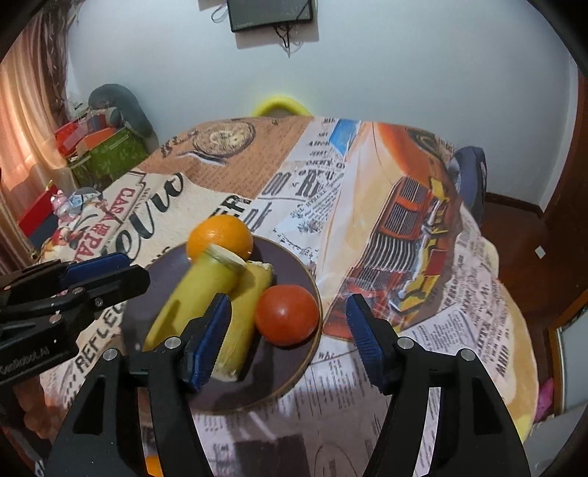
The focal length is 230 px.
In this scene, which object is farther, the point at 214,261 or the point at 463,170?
the point at 463,170

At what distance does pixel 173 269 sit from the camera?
23.2cm

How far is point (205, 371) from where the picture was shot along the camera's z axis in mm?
71

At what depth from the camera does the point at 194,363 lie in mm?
66

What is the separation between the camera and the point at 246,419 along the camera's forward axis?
135 millimetres

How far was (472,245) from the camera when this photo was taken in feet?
0.75

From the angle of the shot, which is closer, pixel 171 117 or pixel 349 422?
pixel 349 422

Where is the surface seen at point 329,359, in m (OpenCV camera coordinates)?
(0.034, 0.094, 0.164)

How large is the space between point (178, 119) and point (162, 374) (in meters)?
1.52

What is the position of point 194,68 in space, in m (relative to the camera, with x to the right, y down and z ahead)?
(-0.516, -0.979, 0.911)

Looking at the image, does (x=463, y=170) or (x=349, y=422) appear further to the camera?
(x=463, y=170)

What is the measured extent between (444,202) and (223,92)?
1225 mm

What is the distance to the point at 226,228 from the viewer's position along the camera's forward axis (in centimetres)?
19.8

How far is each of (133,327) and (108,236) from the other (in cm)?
21.3

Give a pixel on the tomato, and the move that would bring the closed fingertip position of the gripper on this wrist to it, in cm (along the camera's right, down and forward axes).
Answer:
[286, 315], offset (-0.1, 1.6, 2.9)

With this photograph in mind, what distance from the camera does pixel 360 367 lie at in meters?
0.15

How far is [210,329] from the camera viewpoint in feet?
0.28

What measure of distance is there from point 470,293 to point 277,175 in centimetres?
32.0
